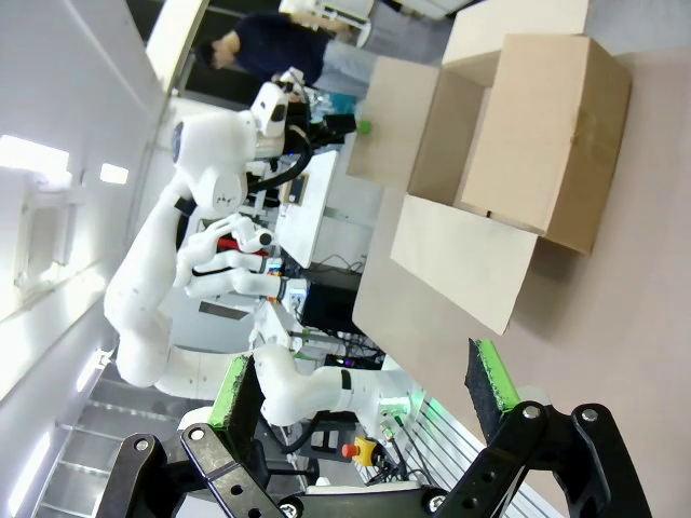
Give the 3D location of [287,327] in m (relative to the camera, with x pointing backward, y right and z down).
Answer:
(-2.162, -0.322, 0.335)

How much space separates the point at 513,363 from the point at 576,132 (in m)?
0.324

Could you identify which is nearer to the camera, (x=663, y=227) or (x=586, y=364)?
(x=663, y=227)

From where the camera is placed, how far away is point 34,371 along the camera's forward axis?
239.6 cm

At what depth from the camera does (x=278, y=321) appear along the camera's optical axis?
7.201 feet

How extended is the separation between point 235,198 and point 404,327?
17.15 inches

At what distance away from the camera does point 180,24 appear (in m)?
4.153

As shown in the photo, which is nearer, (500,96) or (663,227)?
(663,227)

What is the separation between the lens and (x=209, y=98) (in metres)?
5.513

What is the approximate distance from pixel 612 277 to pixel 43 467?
389.9 cm

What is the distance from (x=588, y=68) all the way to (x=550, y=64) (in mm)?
50

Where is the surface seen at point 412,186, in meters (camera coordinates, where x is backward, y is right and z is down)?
(-0.693, 0.122, -0.146)

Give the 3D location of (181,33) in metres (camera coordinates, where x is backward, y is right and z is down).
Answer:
(-4.237, -2.156, -3.079)

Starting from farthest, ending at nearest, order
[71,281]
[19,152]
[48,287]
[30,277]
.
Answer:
1. [71,281]
2. [48,287]
3. [30,277]
4. [19,152]

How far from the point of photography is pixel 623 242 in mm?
379

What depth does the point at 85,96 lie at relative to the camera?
2.579 meters

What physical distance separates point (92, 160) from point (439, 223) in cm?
372.6

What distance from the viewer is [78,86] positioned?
2.400 metres

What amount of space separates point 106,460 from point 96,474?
0.231 m

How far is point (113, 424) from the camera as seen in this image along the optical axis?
135.01 inches

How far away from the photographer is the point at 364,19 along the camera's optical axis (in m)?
4.037

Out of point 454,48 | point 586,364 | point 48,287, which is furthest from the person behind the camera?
point 48,287
